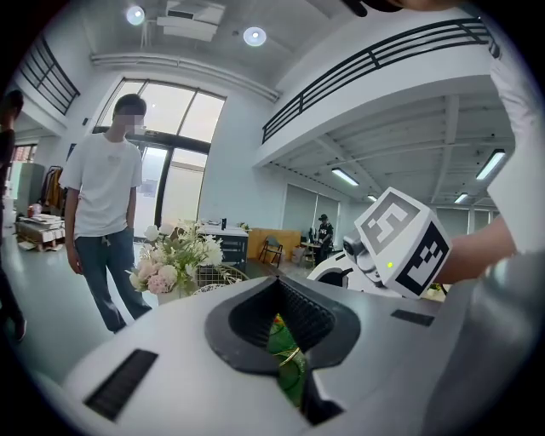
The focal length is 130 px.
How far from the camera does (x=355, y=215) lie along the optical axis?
5.016 meters

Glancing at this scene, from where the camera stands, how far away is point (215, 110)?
9.395ft

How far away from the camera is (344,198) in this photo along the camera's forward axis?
17.497ft

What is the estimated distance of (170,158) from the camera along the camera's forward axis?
245.8 centimetres

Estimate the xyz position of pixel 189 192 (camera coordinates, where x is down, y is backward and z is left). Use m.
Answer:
(-0.524, -2.808, 2.081)

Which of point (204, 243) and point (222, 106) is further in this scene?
point (222, 106)

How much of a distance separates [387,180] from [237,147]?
14.547 feet

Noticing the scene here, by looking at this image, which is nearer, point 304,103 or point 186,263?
point 186,263

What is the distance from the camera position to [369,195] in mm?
3970

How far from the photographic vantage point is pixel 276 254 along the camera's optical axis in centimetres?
360.6

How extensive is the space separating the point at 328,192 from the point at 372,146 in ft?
10.462

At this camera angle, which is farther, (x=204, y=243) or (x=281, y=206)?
(x=281, y=206)

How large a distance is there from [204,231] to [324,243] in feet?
11.090

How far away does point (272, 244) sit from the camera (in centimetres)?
351.6

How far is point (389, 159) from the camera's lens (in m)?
2.116

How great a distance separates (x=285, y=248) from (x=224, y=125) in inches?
156.14

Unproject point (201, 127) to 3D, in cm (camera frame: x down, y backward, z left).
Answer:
(-230.5, -275.5, 192.7)

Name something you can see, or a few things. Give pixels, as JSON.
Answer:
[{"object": "green packet", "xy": [291, 365]}]
